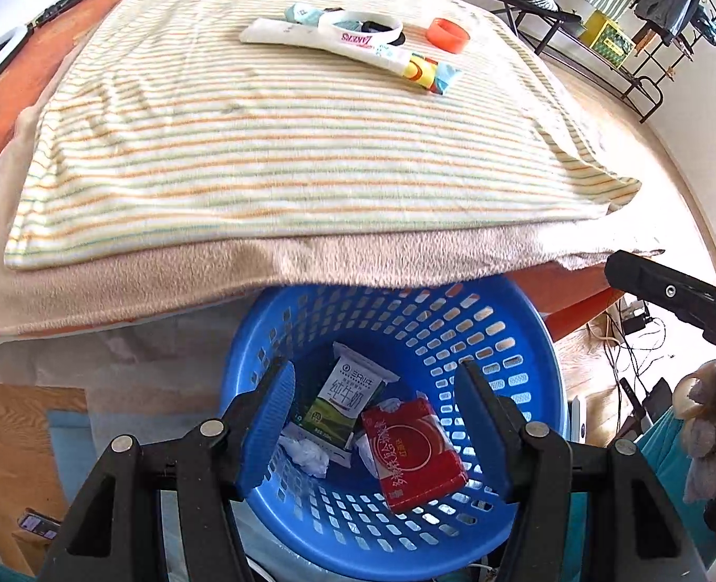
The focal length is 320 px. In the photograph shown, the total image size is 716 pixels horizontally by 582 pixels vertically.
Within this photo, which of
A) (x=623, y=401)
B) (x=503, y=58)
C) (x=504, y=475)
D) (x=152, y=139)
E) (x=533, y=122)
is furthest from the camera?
(x=623, y=401)

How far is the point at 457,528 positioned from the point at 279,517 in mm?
143

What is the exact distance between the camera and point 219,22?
197 millimetres

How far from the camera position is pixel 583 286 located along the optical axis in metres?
0.329

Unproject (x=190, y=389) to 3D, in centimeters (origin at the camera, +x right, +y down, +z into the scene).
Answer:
(-22.5, 13.3, 38.0)

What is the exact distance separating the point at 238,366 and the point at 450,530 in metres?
0.202

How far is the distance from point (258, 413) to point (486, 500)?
23.2 centimetres

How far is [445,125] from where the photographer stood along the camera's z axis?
20.8 centimetres

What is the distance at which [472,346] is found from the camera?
0.311m

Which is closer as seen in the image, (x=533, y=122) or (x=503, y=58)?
(x=533, y=122)

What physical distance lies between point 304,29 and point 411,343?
35.5 centimetres

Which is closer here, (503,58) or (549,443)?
(549,443)

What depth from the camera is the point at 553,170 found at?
236 millimetres

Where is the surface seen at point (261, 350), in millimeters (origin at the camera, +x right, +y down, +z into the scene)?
(-67, 41, 217)

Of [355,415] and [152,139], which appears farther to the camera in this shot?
[355,415]

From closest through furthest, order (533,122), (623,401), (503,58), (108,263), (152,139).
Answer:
1. (108,263)
2. (152,139)
3. (533,122)
4. (503,58)
5. (623,401)

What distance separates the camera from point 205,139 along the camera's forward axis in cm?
15.4

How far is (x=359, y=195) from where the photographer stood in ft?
0.543

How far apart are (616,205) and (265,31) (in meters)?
0.352

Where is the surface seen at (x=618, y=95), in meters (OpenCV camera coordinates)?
(2.127, -1.599, 1.631)

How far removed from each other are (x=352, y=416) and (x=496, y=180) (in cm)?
31.4

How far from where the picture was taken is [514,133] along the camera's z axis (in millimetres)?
231

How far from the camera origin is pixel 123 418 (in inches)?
13.13
